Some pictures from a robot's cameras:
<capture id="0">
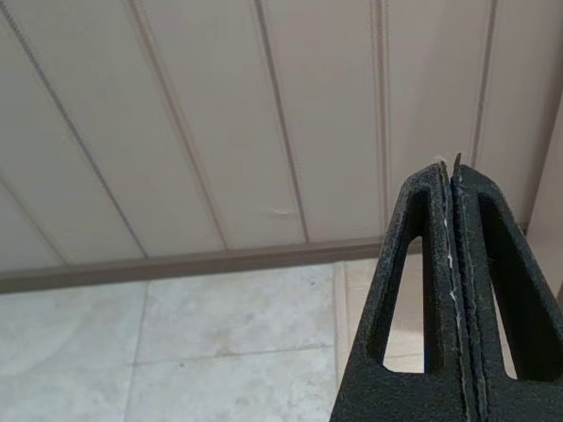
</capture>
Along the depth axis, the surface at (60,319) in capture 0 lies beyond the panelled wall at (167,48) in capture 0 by 299 millimetres.
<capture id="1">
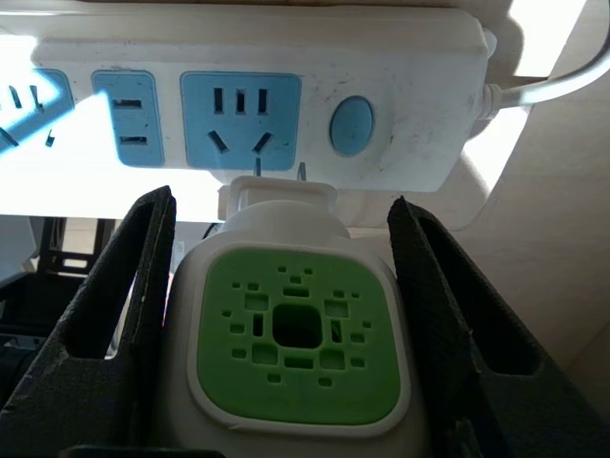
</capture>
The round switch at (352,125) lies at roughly 154 millimetres from the camera.
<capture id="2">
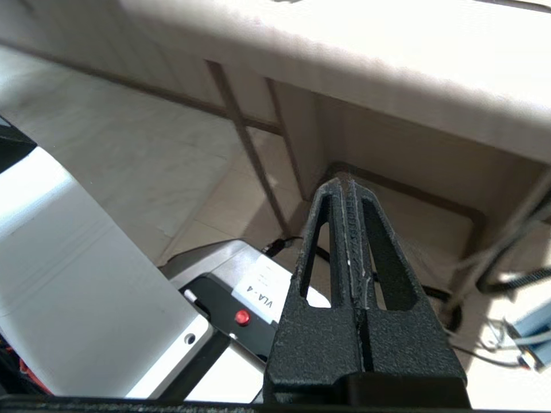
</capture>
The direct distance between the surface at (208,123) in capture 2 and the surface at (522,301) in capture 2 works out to 1074 millimetres.
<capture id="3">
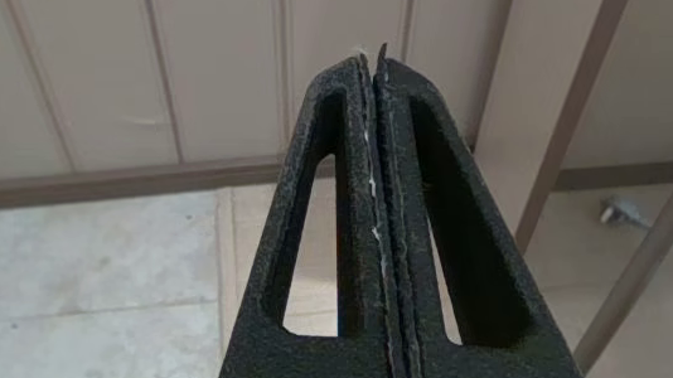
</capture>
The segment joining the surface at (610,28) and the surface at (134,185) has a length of 590 millimetres.
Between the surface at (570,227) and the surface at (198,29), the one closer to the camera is the surface at (198,29).
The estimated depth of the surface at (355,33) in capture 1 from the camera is 142 millimetres.
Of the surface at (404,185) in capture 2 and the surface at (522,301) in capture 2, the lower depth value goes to the surface at (522,301) in capture 2.
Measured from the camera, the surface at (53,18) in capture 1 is 133 millimetres away.
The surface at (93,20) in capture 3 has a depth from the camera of 762 millimetres.
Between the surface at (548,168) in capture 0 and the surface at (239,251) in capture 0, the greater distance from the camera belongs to the surface at (239,251) in capture 0.
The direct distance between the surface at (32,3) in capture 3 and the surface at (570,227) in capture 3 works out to 653 millimetres.
